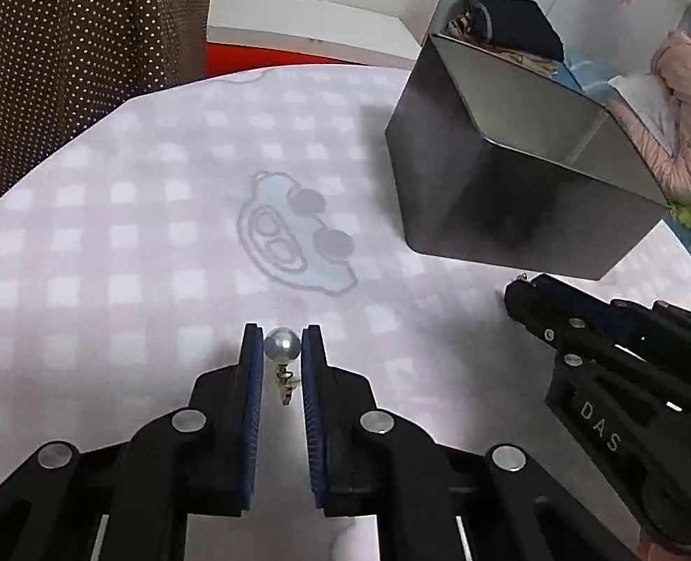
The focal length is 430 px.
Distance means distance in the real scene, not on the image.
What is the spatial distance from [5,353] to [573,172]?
0.224m

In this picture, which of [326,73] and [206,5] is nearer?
[326,73]

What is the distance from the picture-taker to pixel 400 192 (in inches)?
8.41

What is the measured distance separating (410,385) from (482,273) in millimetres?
75

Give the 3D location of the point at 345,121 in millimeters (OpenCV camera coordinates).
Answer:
(1, -91, 237)

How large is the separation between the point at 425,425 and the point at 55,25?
1.801 feet

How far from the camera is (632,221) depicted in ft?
0.599

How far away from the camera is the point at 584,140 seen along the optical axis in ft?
0.820

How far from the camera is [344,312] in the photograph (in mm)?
170

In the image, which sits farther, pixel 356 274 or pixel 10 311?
pixel 356 274

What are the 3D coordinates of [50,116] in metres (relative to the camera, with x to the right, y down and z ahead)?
(-0.392, -0.214, 0.450)

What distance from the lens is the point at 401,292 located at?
0.184m

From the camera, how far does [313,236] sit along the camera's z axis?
18.5 centimetres

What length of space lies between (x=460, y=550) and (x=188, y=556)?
0.090 meters

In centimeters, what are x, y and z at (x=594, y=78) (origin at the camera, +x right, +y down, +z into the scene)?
(94.1, -68.5, 126.0)

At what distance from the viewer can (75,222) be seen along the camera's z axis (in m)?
0.149

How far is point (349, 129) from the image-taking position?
0.234 metres

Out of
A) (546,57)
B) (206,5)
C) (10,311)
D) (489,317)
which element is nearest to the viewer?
(10,311)

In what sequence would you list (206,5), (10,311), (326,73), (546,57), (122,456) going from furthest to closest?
(546,57)
(206,5)
(326,73)
(10,311)
(122,456)

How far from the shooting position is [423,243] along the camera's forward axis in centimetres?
19.5

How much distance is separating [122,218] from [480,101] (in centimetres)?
20.1

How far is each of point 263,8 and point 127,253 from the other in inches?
42.24
